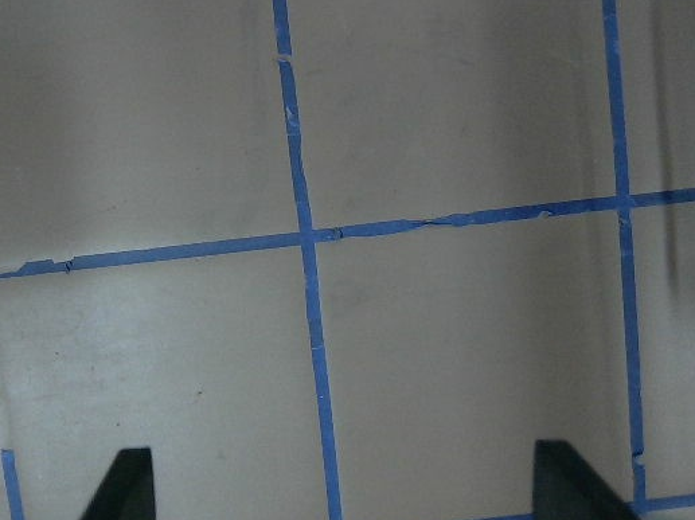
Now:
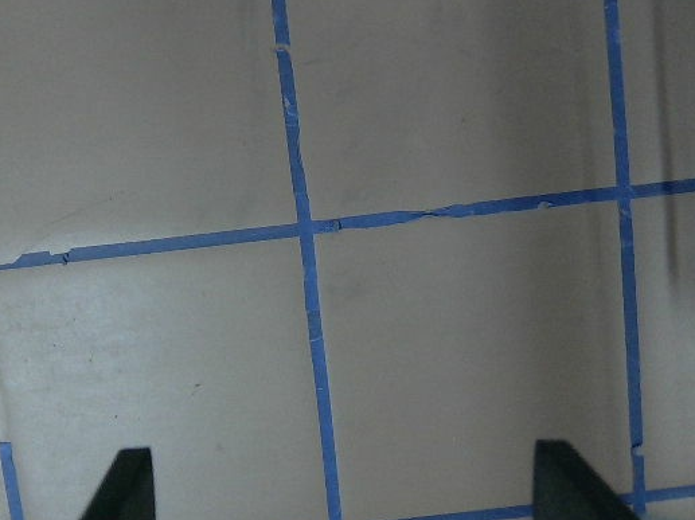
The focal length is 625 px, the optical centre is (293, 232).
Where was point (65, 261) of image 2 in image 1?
[68, 269]
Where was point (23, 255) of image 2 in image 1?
[26, 264]
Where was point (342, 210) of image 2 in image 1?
[343, 219]
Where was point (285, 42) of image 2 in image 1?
[287, 52]
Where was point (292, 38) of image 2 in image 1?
[294, 48]
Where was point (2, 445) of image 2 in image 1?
[4, 453]
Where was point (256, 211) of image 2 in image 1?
[257, 220]
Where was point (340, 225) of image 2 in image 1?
[342, 233]
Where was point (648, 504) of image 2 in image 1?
[649, 512]
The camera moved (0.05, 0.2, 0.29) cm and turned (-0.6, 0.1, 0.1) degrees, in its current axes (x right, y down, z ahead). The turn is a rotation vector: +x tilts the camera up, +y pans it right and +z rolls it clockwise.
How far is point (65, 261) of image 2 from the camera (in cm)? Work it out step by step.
Match in image 1: (68, 269)
Lens distortion: small
Corrected for the turn = (68, 269) rotated by (0.6, -0.1, -0.1) degrees = (67, 263)
Disparity in x = 67 - 65 = 2 px, too small to triangulate
Depth ~ 46.7 cm
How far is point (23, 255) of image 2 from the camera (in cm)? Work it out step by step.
Match in image 1: (26, 264)
Lens distortion: small
Corrected for the turn = (26, 264) rotated by (0.6, -0.1, -0.1) degrees = (25, 258)
Disparity in y = 258 - 255 = 3 px, too small to triangulate
Depth ~ 46.6 cm
